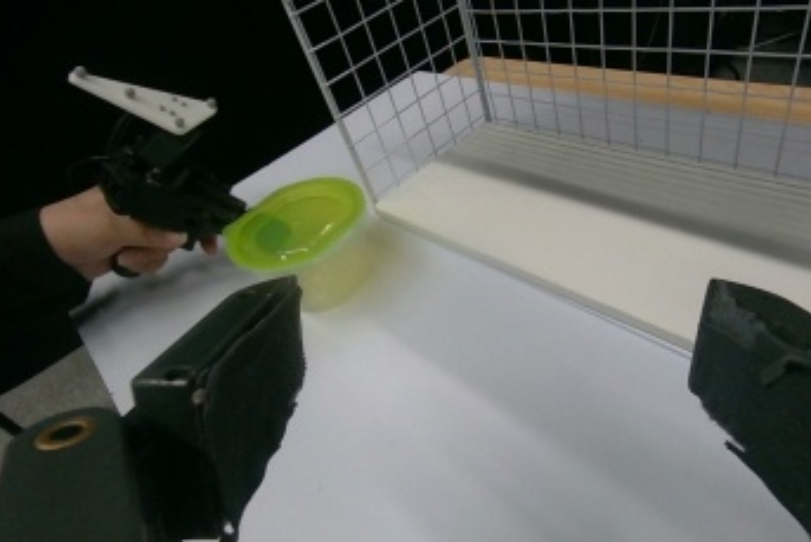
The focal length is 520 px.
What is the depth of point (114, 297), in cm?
48.2
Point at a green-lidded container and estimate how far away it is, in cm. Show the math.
Pixel: (299, 230)
Edge pixels: (232, 261), (360, 189)
Apparent size = √((360 - 232)² + (261 - 189)²) = 147 px
Physical size ≈ 10.8 cm
Distance = focal length × physical size / apparent size = 520 × 10.8 / 147 = 38.2 cm
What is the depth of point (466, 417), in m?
0.29
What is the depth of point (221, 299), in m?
0.43
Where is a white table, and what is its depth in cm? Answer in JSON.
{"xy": [466, 427], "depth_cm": 28.5}
